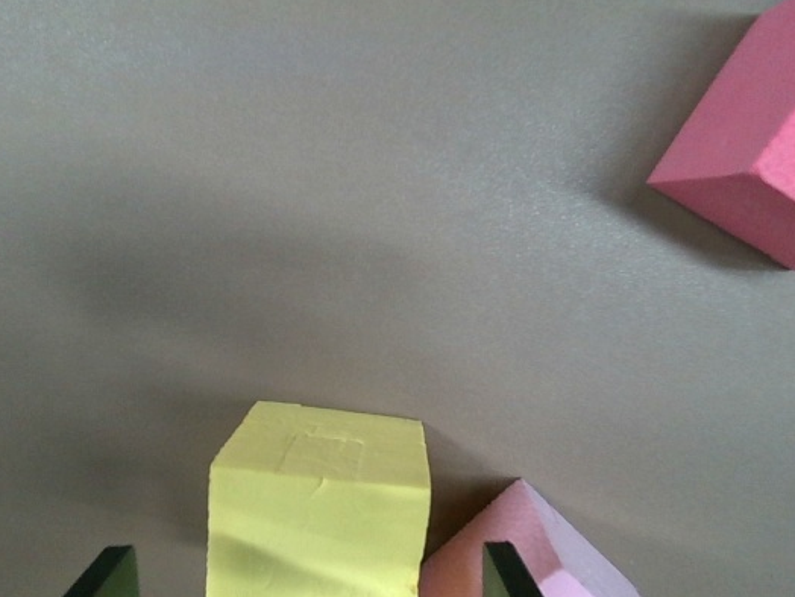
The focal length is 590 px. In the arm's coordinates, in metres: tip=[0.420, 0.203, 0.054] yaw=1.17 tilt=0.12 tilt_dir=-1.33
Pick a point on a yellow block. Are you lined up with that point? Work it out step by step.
Yellow block: at (316, 533)
Spot straight below the gripper: (310, 550)
Gap right in the picture ~ 0.001 m
Gap up in the picture ~ 0.005 m
Picture right, in the arm's axes = (cos(yaw), sin(yaw)) = (cos(1.17), sin(1.17)) = (0.390, 0.921)
Picture up, in the arm's axes = (-sin(yaw), cos(yaw)) = (-0.921, 0.390)
Move = gap right * picture right + gap up * picture up = 0.001 * (0.390, 0.921) + 0.005 * (-0.921, 0.390) = (-0.004, 0.003) m
Goal = tip + move = (0.420, 0.203) + (-0.004, 0.003) = (0.416, 0.206) m
Length of the move = sqrt((-0.004)**2 + 0.003**2) = 0.005 m
Lined up (within 0.02 m)? 0.005 < 0.02, so yes
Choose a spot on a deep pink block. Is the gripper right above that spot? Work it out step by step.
Deep pink block: at (763, 123)
Spot straight below the gripper: (310, 550)
Gap right in the picture ~ 0.112 m
Gap up in the picture ~ 0.113 m
Picture right, in the arm's axes = (cos(yaw), sin(yaw)) = (cos(1.17), sin(1.17)) = (0.390, 0.921)
Picture up, in the arm's axes = (-sin(yaw), cos(yaw)) = (-0.921, 0.390)
Move = gap right * picture right + gap up * picture up = 0.112 * (0.390, 0.921) + 0.113 * (-0.921, 0.390) = (-0.060, 0.147) m
Goal = tip + move = (0.420, 0.203) + (-0.060, 0.147) = (0.360, 0.350) m
Length of the move = sqrt((-0.060)**2 + 0.147**2) = 0.159 m
Lined up (within 0.02 m)? 0.159 >= 0.02, so no
